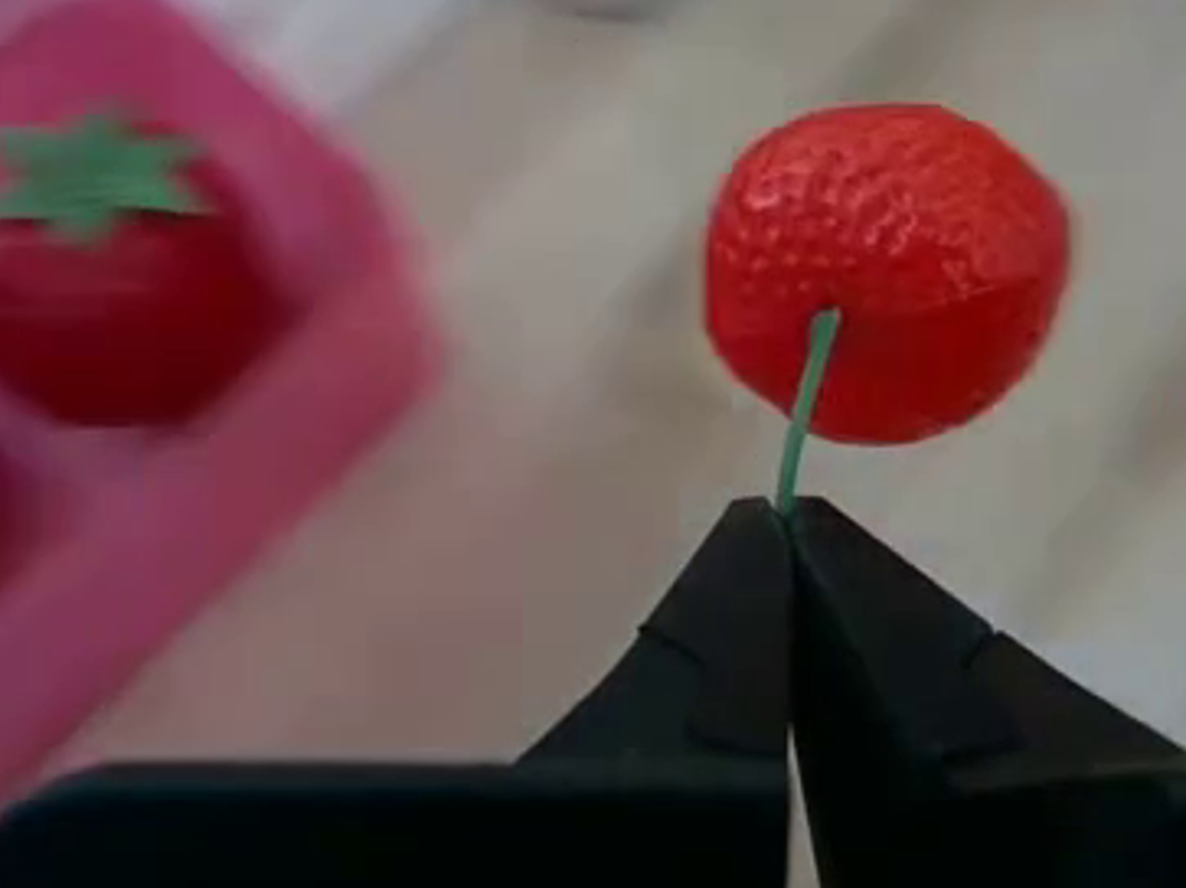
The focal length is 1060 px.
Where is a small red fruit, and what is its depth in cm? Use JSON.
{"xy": [887, 217], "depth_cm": 10.5}
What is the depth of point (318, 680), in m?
0.235
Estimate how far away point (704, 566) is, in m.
0.088
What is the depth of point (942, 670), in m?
0.069
